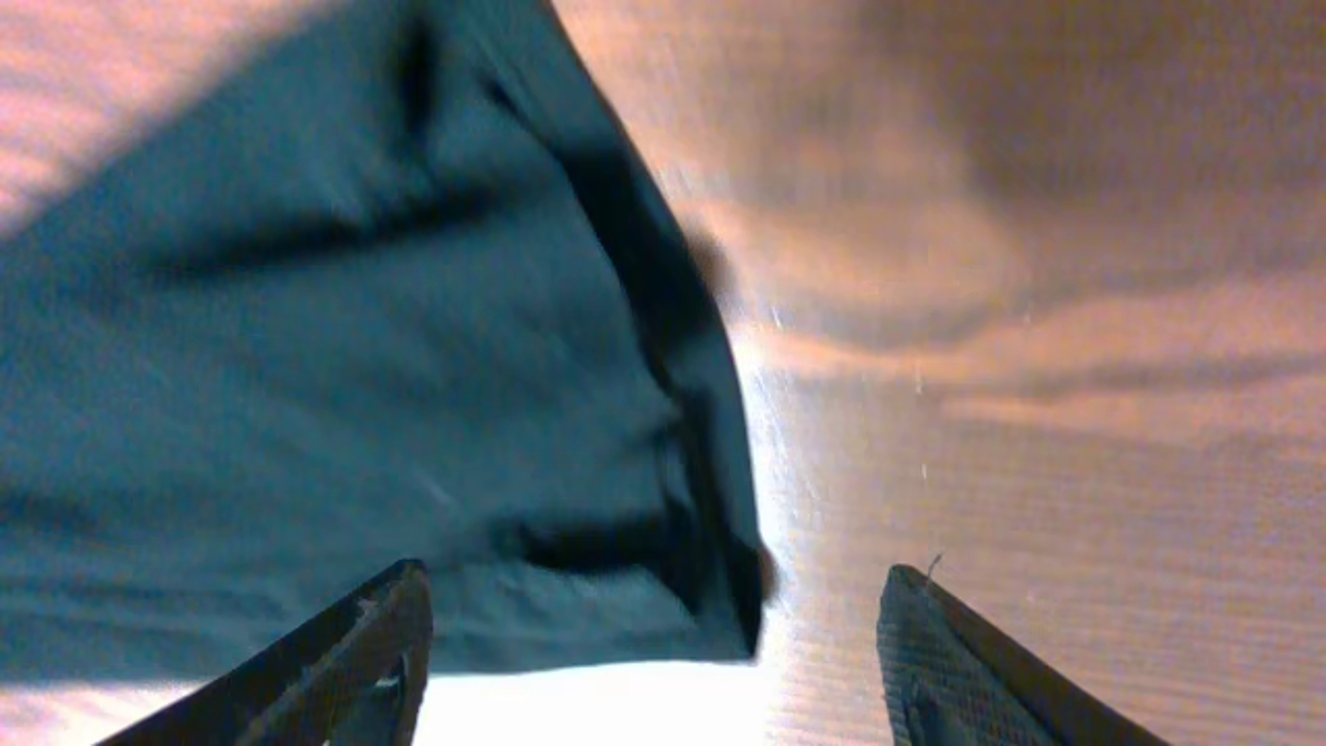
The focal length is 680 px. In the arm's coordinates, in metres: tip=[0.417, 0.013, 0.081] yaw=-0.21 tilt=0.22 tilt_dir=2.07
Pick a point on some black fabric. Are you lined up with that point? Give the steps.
Black fabric: pixel (365, 359)
Where the gripper would land: (706, 414)
Gap right in the image ≈ -0.098 m
Gap up in the image ≈ 0.012 m
Image right, in the arm's axes = (cos(yaw), sin(yaw)) = (cos(-0.21), sin(-0.21)) = (0.978, -0.208)
Image up, in the arm's axes = (-sin(yaw), cos(yaw)) = (0.208, 0.978)
Move = gap right × image right + gap up × image up = -0.098 × (0.978, -0.208) + 0.012 × (0.208, 0.978) = (-0.093, 0.032) m
Goal = tip + move = (0.417, 0.013) + (-0.093, 0.032) = (0.324, 0.045) m
Distance to move = √((-0.093)² + 0.032²) = 0.098 m
Lined up (within 0.02 m)? 0.098 ≥ 0.02, so no
